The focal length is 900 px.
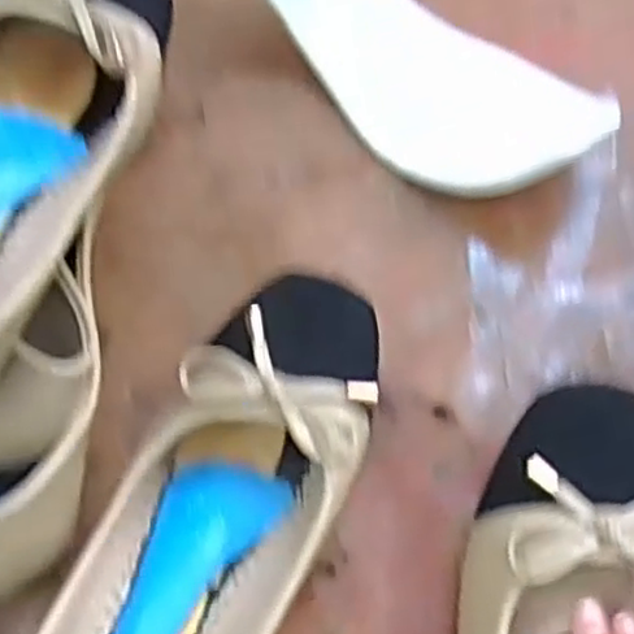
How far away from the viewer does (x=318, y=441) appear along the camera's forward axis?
0.325m

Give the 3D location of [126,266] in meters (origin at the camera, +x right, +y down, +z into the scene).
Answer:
(-0.083, -0.022, 0.403)

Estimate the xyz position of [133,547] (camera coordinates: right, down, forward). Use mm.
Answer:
(-71, 90, 354)

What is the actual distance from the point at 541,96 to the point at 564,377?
0.123m

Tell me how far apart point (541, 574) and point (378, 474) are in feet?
0.269

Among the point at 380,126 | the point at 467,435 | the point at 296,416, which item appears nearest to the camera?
the point at 296,416

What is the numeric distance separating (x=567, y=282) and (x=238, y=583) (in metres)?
0.188

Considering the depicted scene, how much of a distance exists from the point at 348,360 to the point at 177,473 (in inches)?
3.27

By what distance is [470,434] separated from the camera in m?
0.369

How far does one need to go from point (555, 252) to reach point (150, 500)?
0.666 feet

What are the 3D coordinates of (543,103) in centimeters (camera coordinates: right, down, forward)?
(9.9, -9.3, 39.0)

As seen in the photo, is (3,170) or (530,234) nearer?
(3,170)

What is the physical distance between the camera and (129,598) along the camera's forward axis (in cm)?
34.6

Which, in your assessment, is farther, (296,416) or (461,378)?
(461,378)

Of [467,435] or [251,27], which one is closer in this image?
[467,435]

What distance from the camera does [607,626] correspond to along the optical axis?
0.310m

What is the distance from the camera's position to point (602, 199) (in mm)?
406

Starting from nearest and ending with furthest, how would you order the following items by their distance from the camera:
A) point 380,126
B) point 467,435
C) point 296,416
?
point 296,416 < point 467,435 < point 380,126

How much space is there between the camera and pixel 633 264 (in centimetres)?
38.9

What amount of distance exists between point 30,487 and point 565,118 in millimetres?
260

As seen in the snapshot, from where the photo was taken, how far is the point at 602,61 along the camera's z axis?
1.410 feet

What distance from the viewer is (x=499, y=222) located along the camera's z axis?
0.401m

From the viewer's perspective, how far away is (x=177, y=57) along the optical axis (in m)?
0.439
